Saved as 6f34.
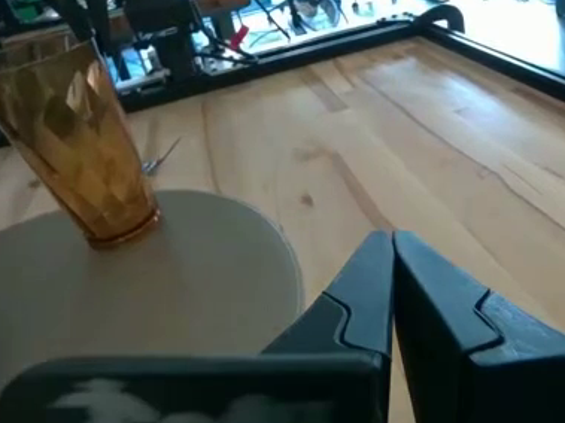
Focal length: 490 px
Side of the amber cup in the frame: left.
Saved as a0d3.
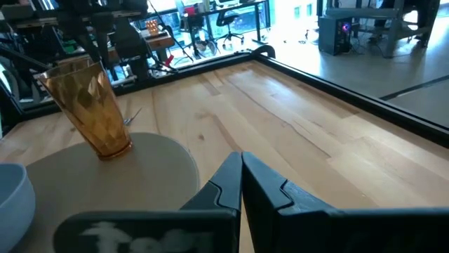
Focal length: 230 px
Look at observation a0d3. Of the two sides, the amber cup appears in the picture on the left.
